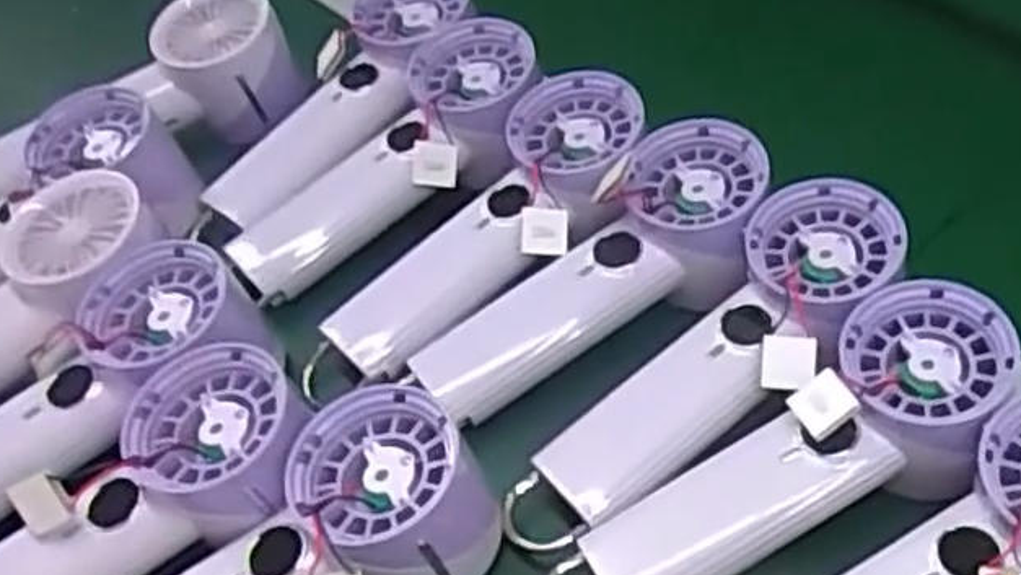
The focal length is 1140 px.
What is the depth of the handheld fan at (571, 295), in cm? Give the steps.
Edges: (461, 426), (761, 143)
Real size ≈ 17.8 cm
Size in the image = √((761 - 461)² + (426 - 143)²) = 412 px
Depth = focal length × real size / size in the image = 1140 × 17.8 / 412 = 49.3 cm
